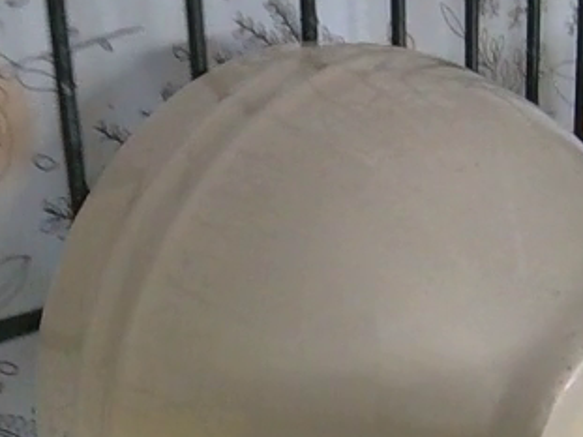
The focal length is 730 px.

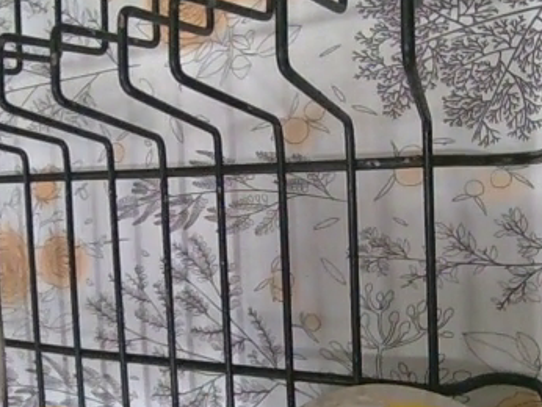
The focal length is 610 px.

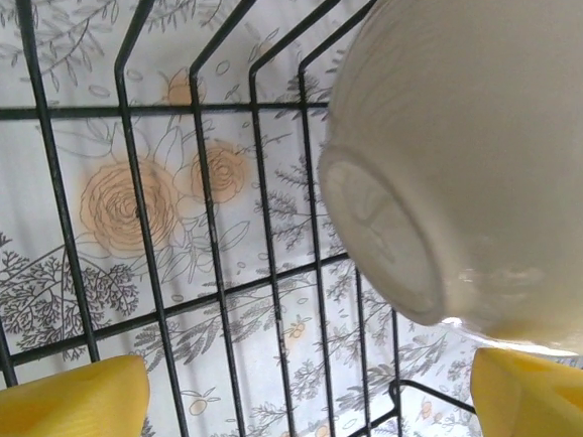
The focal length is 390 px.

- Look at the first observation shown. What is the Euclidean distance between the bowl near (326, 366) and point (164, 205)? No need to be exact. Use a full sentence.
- In the real scene, the bowl near (326, 366) and point (164, 205) are separated by 0.03 m, point to point.
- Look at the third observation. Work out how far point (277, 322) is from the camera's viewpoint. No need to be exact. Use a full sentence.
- Point (277, 322) has a depth from the camera of 0.21 m.
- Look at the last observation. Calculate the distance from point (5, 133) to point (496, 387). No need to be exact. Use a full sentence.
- Measured in 3D, the distance from point (5, 133) to point (496, 387) is 0.17 m.
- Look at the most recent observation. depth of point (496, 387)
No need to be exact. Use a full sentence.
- Point (496, 387) has a depth from the camera of 0.08 m.
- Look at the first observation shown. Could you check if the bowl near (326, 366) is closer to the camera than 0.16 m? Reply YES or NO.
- YES
